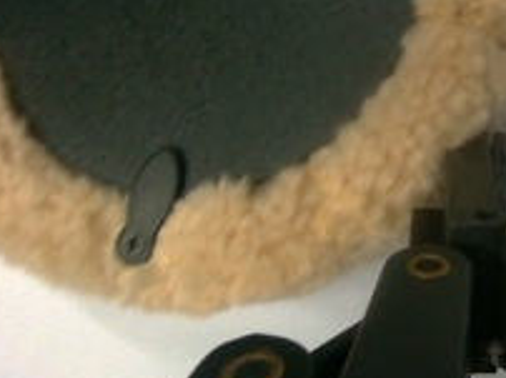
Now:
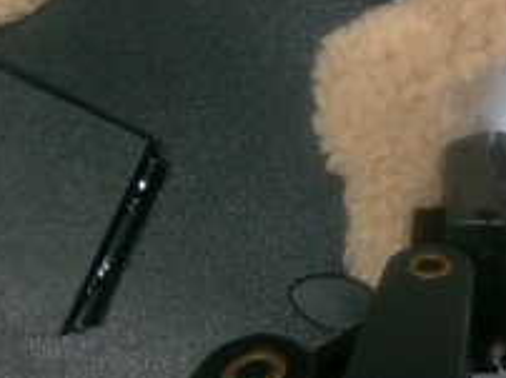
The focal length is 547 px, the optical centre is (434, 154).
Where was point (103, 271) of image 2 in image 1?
out of view
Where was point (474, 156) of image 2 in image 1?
on the gripper
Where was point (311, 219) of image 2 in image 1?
out of view
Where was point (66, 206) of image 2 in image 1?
out of view
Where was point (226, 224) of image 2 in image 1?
out of view
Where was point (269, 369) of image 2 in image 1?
on the gripper
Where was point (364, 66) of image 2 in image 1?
out of view
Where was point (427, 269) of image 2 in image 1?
on the gripper
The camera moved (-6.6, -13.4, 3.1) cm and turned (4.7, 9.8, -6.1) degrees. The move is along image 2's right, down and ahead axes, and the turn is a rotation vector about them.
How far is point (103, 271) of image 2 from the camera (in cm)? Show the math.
Match in image 1: out of view, so can't triangulate
Depth ≈ 9.5 cm
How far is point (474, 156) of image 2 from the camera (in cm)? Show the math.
Match in image 1: it moves with the camera, so can't triangulate
Depth ≈ 9.6 cm
